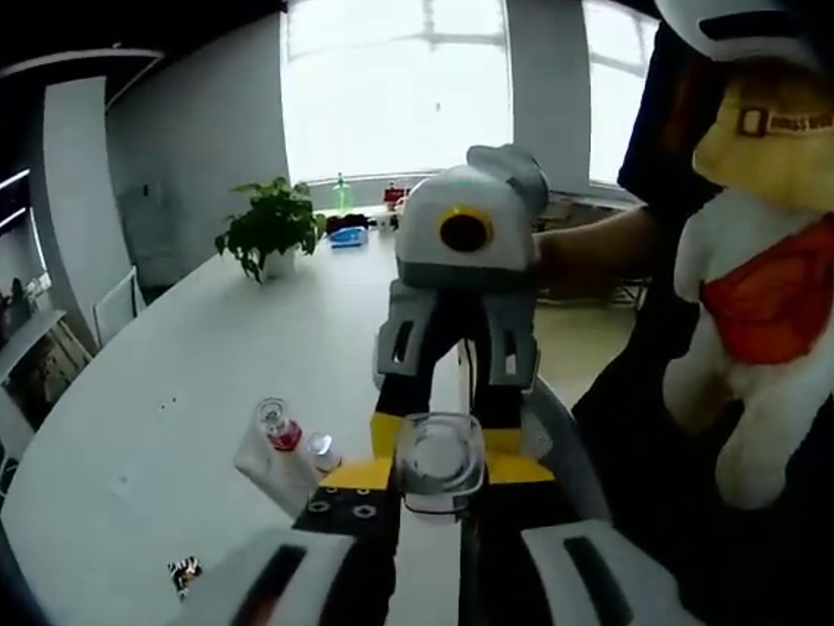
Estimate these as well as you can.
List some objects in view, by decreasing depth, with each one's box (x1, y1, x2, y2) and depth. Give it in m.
green bottle: [334, 173, 353, 214], 1.725 m
green potted plant: [215, 177, 318, 283], 0.878 m

